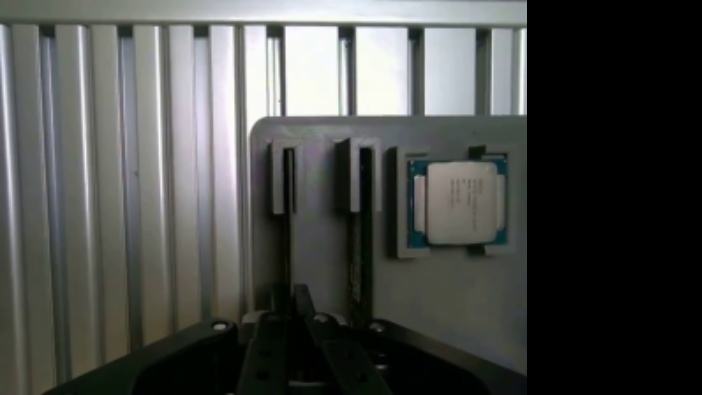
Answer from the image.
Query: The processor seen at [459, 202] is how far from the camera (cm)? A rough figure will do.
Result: About 16 cm
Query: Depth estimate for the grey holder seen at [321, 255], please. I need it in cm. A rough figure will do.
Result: About 17 cm
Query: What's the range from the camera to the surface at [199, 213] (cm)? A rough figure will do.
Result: About 18 cm
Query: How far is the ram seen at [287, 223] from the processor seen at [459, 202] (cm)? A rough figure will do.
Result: About 9 cm
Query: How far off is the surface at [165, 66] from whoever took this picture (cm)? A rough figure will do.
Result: About 18 cm
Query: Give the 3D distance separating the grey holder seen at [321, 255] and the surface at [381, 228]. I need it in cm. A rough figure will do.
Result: About 4 cm
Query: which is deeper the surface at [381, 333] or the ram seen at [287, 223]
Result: The ram seen at [287, 223]
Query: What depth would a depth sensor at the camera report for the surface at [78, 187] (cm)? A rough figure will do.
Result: About 17 cm
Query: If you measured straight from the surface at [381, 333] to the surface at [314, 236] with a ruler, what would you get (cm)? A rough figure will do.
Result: About 8 cm
